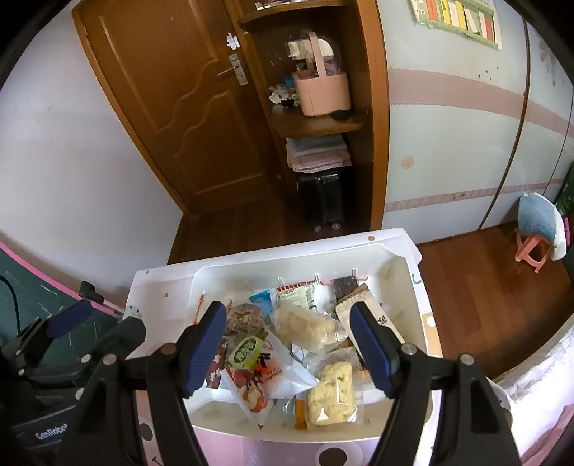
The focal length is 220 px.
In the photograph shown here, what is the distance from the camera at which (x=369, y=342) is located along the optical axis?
0.088 metres

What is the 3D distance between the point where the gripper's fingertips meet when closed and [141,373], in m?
0.091

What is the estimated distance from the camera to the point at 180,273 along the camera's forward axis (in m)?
0.451

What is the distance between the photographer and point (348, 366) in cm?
21.8

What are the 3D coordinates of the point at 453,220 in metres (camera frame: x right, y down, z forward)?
(0.866, -0.138, 0.906)

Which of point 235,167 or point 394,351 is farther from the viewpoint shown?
point 235,167

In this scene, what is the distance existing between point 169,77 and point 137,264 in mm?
1071

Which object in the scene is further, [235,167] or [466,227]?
[235,167]

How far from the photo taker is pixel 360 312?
0.104 meters

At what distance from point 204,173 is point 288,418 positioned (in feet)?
4.738

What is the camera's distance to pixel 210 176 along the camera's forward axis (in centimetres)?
137.2

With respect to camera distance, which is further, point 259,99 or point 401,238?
point 259,99

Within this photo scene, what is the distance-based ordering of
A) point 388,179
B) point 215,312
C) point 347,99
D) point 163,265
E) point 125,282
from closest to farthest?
point 215,312
point 347,99
point 388,179
point 125,282
point 163,265

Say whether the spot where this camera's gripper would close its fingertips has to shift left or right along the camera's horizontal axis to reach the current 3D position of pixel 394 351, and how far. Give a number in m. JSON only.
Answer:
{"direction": "right", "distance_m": 0.042}

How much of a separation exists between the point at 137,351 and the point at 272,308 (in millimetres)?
336

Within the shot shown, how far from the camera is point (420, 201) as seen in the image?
80.2cm

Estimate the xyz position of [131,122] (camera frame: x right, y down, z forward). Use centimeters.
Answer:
(-97.1, -77.3, 93.5)

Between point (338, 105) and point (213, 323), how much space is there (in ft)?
2.519

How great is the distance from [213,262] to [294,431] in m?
0.355

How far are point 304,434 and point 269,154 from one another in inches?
53.68

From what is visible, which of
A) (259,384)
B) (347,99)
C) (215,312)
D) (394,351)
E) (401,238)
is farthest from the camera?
(347,99)

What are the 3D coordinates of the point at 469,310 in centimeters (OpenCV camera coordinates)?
(91.1, 32.0, 78.4)

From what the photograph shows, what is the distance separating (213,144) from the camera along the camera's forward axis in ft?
3.878

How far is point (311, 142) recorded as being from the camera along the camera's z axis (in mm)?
960

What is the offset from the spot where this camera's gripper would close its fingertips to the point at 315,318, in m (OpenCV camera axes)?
(0.031, 0.049, 0.122)

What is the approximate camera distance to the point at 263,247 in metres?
1.315

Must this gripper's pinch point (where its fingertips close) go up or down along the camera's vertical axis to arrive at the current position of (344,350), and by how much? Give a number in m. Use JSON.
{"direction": "down", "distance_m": 0.088}
